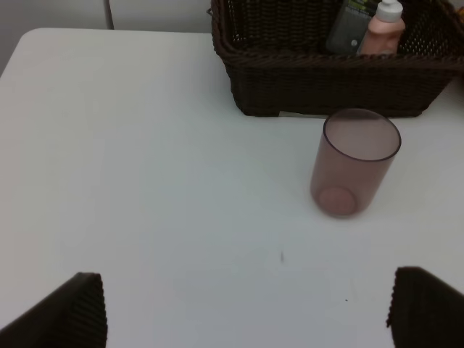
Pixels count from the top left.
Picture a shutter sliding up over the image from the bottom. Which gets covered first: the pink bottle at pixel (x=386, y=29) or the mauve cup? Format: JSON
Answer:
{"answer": "the mauve cup"}
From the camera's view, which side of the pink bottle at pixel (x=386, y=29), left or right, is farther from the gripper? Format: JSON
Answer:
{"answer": "right"}
